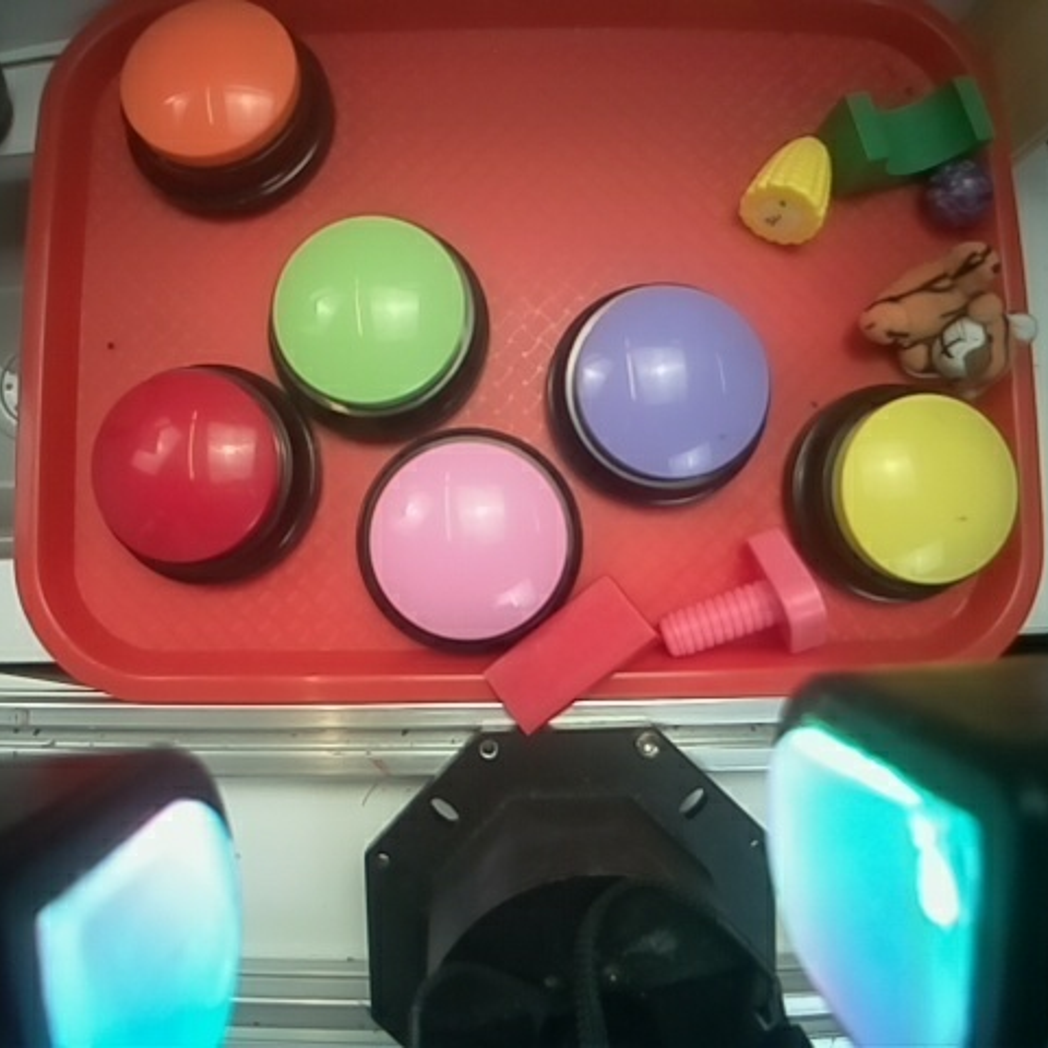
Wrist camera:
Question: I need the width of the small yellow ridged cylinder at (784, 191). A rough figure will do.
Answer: 4cm.

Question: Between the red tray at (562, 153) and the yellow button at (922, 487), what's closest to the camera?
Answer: The yellow button.

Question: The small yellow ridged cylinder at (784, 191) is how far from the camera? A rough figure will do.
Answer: 27cm.

